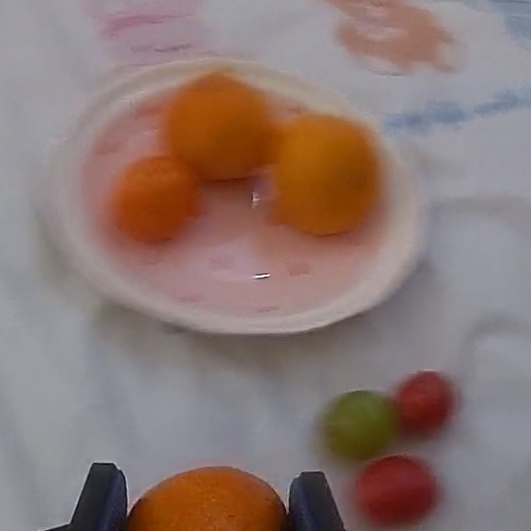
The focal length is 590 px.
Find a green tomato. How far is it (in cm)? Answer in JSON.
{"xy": [358, 424], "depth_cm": 24.7}
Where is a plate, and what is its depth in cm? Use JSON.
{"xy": [236, 273], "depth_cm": 30.2}
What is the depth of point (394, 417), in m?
0.253
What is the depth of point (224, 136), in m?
0.290
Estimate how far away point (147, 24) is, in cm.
37.8
